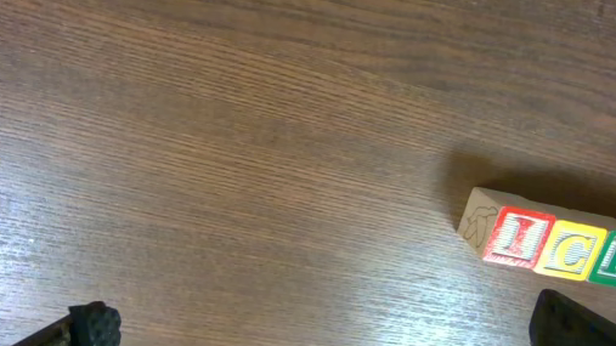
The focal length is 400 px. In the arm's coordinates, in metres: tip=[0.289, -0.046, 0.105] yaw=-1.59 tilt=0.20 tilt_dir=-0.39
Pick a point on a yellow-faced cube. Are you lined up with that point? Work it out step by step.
Yellow-faced cube: pixel (575, 240)
Spot straight below the gripper: (294, 187)
Offset right in the picture ≈ 0.139 m
Offset up in the picture ≈ -0.022 m
Picture right, in the arm's axes = (cos(yaw), sin(yaw)) = (cos(-1.59), sin(-1.59)) = (-0.019, -1.000)
Picture up, in the arm's axes = (-sin(yaw), cos(yaw)) = (1.000, -0.019)
Move = offset right × picture right + offset up × picture up = 0.139 × (-0.019, -1.000) + (-0.022) × (1.000, -0.019) = (-0.025, -0.139) m
Target = tip + move = (0.289, -0.046) + (-0.025, -0.139) = (0.264, -0.185) m
Distance to move = √((-0.025)² + (-0.139)²) = 0.141 m
Lined up (within 0.02 m)? 0.141 ≥ 0.02, so no
